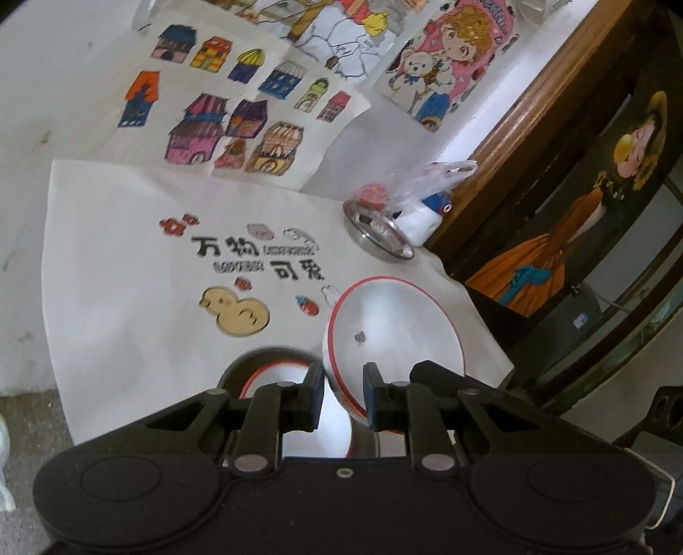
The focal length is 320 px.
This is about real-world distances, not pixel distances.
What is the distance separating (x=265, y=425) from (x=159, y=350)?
0.20 meters

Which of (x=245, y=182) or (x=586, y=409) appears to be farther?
(x=586, y=409)

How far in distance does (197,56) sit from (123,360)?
1.168ft

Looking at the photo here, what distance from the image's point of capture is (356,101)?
48.1cm

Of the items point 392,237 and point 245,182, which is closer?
point 245,182

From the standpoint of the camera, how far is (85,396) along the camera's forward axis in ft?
0.51

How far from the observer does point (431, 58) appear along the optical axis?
47.2 cm

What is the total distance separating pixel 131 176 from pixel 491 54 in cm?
75.4

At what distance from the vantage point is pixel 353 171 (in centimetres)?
64.5

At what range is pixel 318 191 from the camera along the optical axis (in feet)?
2.08

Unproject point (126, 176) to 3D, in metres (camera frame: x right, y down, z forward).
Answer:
(-0.283, -0.155, 0.323)

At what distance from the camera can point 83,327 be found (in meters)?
0.19

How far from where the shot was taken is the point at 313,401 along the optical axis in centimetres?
10.7

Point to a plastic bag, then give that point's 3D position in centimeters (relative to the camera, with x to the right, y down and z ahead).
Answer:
[427,179], at (17.1, -23.8, 61.5)

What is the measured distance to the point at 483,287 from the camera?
114.1 centimetres

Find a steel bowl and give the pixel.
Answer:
[377, 231]

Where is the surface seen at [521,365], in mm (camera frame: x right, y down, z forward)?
(1151, 454, 1814)

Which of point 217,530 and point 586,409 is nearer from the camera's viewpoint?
point 217,530

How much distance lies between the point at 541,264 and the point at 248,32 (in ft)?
4.14

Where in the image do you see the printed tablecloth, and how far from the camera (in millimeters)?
(128,264), 254 millimeters
